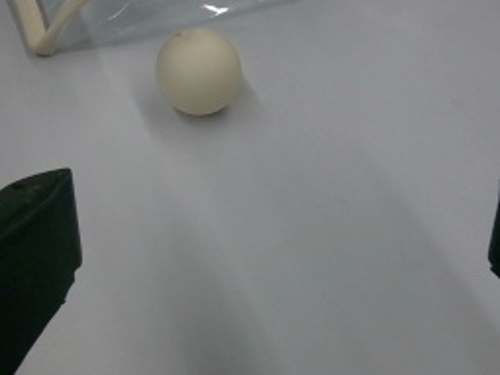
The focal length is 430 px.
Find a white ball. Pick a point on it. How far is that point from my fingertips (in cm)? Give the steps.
Where the fingertips would meet: pixel (282, 183), depth: about 11.2 cm
White ball: pixel (199, 59), depth: about 18.3 cm
Forward = object depth - fingertip depth = 18.3 - 11.2 = 7.1 cm
Right of the fingertips: about -3.0 cm
Down from the fingertips: about -4.9 cm
Straight-line distance = sqrt(forward^2 + right^2 + down^2) = sqrt(7.1^2 + (-3.0)^2 + (-4.9)^2) = 9.1 cm
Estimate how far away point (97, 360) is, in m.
0.15
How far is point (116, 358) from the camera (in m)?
0.15
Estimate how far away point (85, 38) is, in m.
0.23
